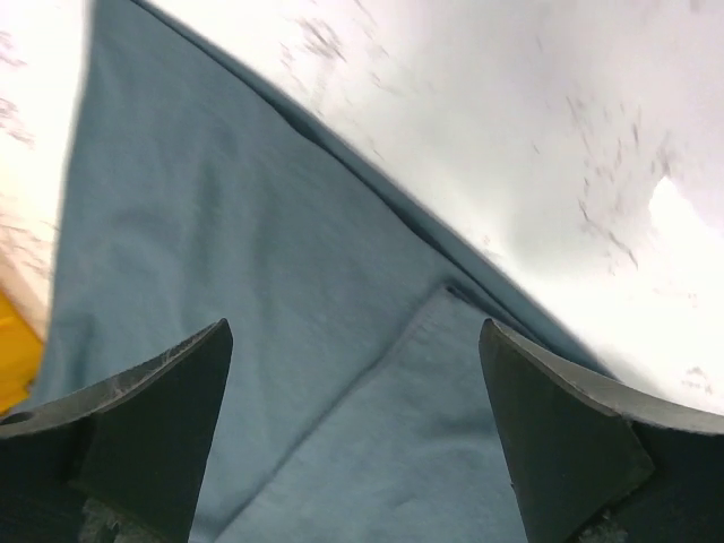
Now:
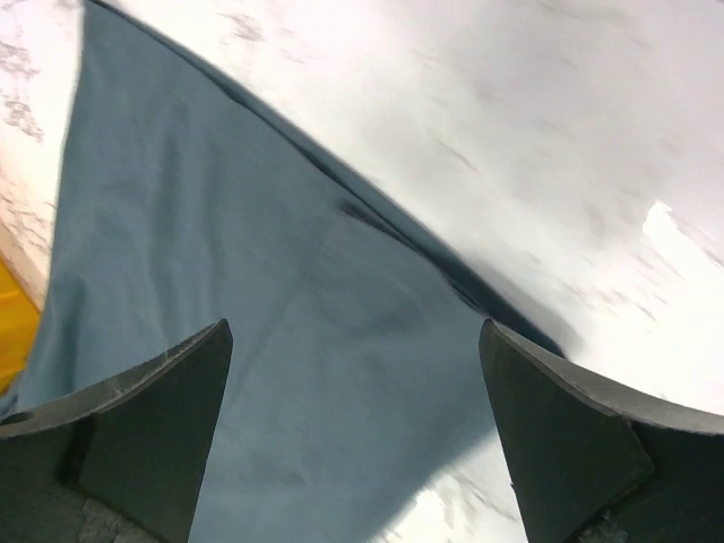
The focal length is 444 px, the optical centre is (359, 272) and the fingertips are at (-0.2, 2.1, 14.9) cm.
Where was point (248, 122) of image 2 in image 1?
[317, 162]
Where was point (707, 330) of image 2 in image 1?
out of view
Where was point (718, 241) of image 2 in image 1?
out of view
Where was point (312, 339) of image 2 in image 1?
[389, 421]
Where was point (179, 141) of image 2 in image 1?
[220, 175]
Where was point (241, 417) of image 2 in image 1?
[291, 485]
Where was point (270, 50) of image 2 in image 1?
[354, 73]
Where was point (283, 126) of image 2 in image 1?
[366, 171]
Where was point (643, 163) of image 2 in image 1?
out of view
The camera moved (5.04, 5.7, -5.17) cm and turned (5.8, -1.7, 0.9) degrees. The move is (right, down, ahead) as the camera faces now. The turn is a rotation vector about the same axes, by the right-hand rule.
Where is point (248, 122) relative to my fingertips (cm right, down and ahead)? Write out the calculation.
In image 1: (317, 162)
Lens distortion: small
Corrected for the turn = (317, 162) rotated by (-5.8, 1.7, -0.9) degrees = (330, 209)
Disparity in y = 209 - 122 = 87 px
Pixels from centre = 209 - 272 = -63 px
Depth = (focal length · move down - pixels from centre · move ahead) / disparity = (444 · 5.7 - (-63) · (-5.17)) / 87 = (2530.8 - 325.71) / 87 = 2205.09 / 87 = 25.3 cm
Right of the camera = (x - centre x) · depth / focal length = (248 - 359) · 25.3 / 444 = -6.3 cm
Down from the camera = (y - centre y) · depth / focal length = (122 - 272) · 25.3 / 444 = -8.5 cm
From the fingertips = (right, down, depth) - fingertips = (-6.3, -8.5, 25.3) - (-0.2, 2.1, 14.9) = (-6.1, -10.6, 10.4) cm
Is that point where the fingertips would close? no
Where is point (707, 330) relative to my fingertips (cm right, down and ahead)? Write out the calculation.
In image 1: out of view, so can't triangulate
Depth ≈ 17.6 cm
Right of the camera ≈ 14.0 cm
Down from the camera ≈ 2.3 cm
From the fingertips = (right, down, depth) - fingertips = (14.0, 2.3, 17.6) - (-0.2, 2.1, 14.9) = (14.2, 0.2, 2.7) cm
Is that point where the fingertips would close? no
